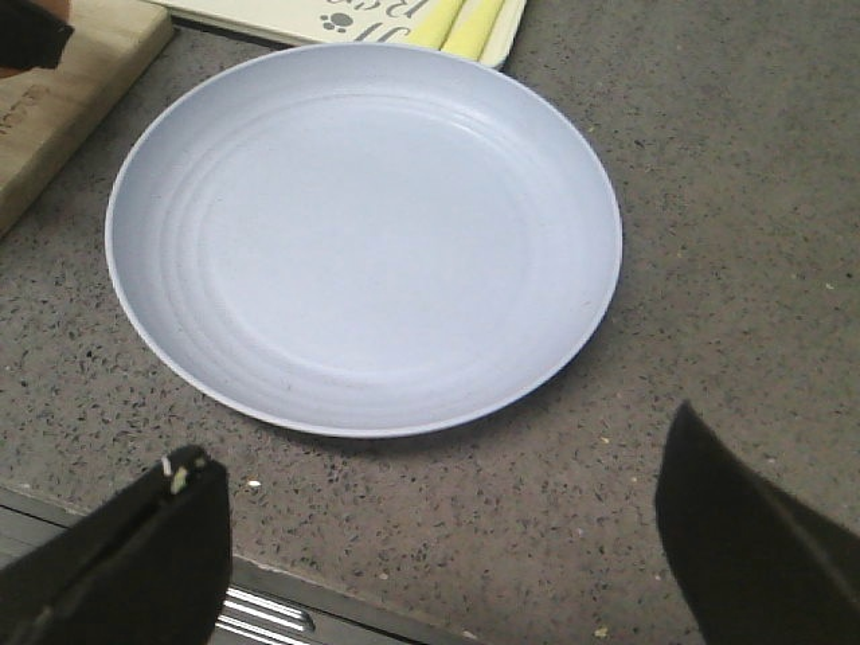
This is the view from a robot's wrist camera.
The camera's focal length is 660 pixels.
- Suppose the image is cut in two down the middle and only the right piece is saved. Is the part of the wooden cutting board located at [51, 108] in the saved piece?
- No
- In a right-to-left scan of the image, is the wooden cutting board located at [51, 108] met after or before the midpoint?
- After
